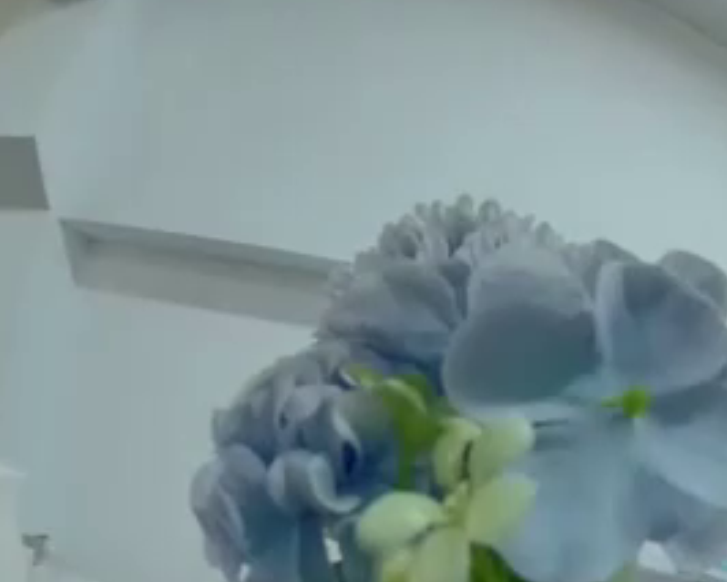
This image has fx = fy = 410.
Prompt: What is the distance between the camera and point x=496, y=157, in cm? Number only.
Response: 114.0

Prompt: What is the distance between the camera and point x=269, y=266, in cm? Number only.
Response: 115.2

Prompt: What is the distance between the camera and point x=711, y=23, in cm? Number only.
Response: 141.8

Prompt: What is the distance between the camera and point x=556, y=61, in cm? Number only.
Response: 128.5

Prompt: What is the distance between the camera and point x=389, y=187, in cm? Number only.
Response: 109.3

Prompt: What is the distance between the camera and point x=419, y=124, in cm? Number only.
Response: 116.0

